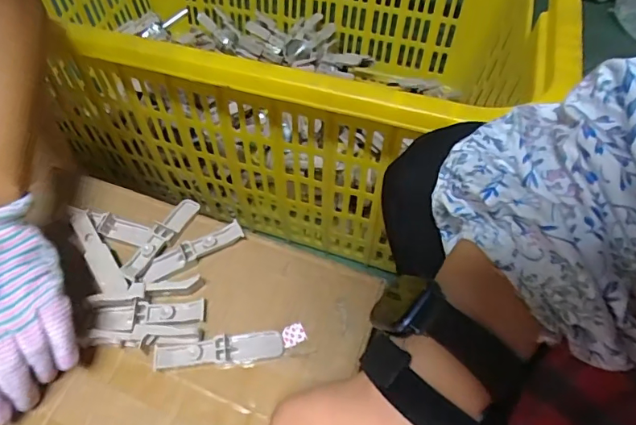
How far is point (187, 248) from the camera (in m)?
0.430
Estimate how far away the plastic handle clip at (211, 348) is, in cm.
37.6
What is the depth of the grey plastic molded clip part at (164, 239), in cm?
44.9
